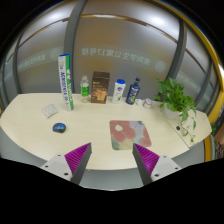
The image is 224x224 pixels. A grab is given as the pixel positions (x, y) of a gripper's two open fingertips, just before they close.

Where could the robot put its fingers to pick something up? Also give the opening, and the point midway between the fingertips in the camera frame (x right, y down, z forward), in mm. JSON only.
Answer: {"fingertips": [[53, 134], [57, 122]], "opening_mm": 88, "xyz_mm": [-347, 100, 448]}

